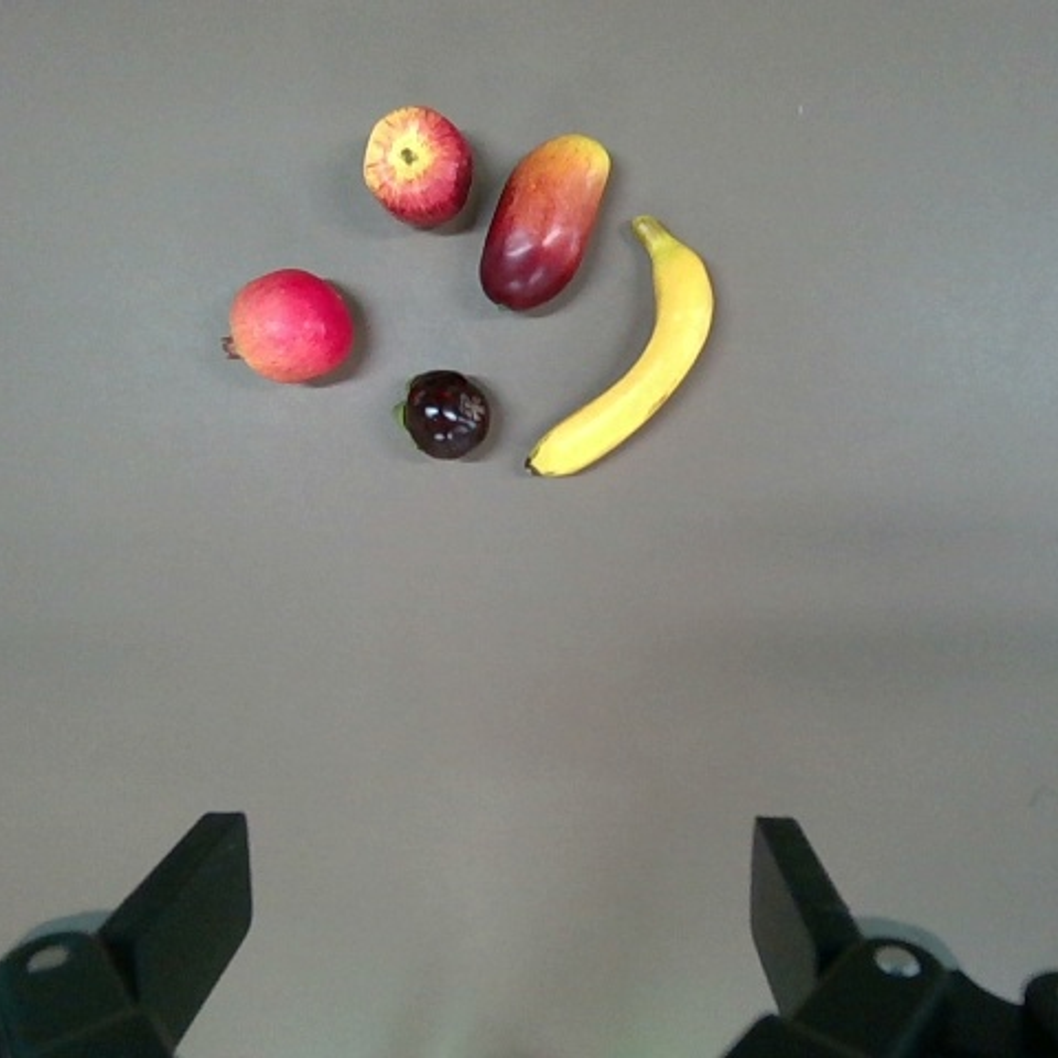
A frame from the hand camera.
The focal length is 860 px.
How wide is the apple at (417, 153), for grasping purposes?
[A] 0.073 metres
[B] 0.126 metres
A
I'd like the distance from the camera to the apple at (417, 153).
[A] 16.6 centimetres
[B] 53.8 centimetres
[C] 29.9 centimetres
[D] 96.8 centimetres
B
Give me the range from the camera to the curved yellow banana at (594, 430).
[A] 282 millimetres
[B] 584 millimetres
B
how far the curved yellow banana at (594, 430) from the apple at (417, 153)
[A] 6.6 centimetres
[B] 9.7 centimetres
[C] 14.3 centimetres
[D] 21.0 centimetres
D
